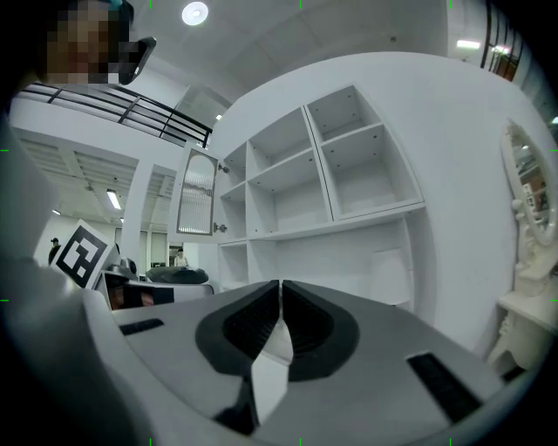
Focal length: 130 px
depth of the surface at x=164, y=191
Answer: 223.7 centimetres
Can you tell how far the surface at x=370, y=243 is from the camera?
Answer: 55.1 centimetres
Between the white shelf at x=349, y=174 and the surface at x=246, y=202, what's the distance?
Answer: 57.2 centimetres
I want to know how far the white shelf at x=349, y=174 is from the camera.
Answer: 63.7 centimetres
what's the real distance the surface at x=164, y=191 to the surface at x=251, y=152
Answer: 267.8 centimetres
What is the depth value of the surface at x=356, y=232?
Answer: 60.0 centimetres
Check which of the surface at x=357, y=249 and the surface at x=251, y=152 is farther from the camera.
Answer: the surface at x=251, y=152
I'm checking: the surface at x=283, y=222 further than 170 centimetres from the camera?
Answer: no
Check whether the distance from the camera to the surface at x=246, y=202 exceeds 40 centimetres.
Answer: yes
